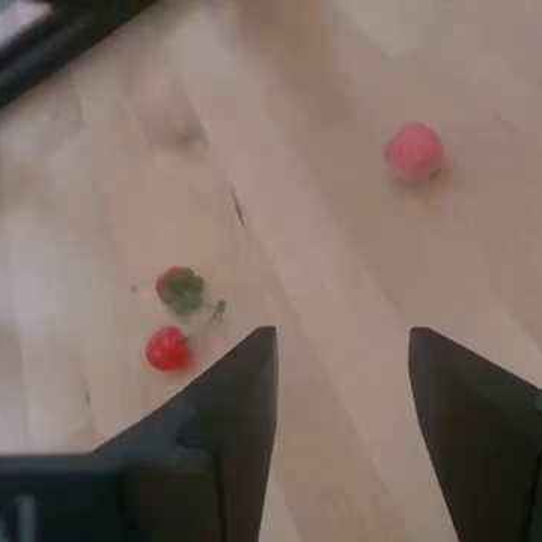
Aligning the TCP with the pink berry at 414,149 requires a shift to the right.
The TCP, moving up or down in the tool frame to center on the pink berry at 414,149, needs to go 2.5cm up.
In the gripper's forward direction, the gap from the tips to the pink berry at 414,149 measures 18.1cm.
